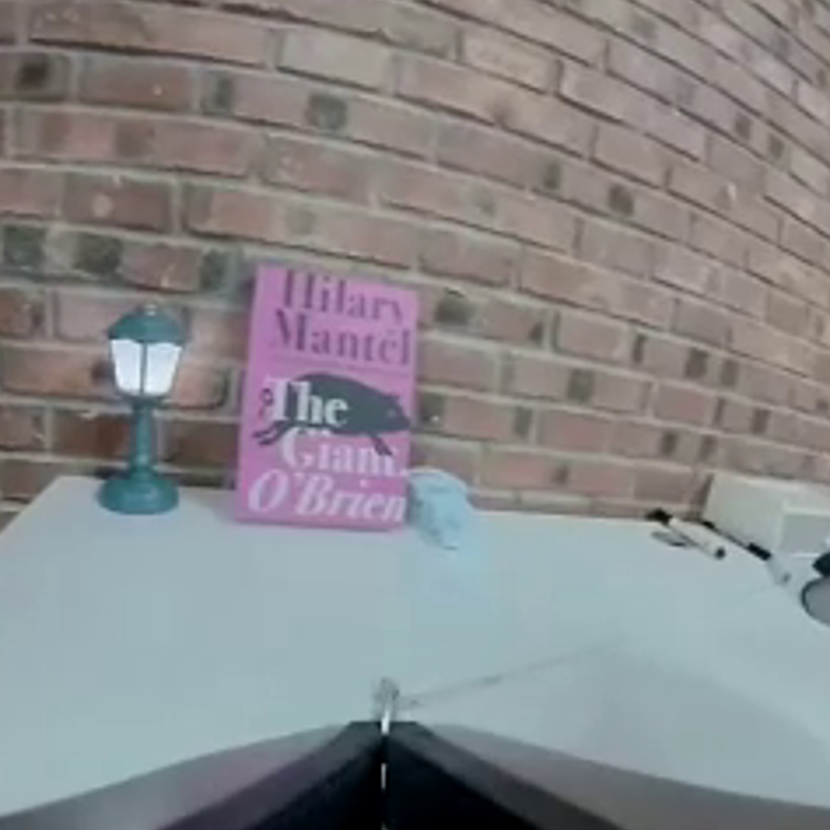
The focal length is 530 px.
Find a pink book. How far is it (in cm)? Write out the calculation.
Position in the image: (330, 344)
Opposite edges: (318, 522), (337, 278)
Apparent size = √((337 - 318)² + (522 - 278)²) = 245 px
Actual size ≈ 23.3 cm
Distance from the camera = focal length × actual size / apparent size = 530 × 23.3 / 245 = 50.4 cm
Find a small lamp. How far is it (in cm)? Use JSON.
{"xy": [145, 341], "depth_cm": 41.0}
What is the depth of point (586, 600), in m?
0.436
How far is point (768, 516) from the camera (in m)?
0.613
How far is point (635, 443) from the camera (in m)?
0.673
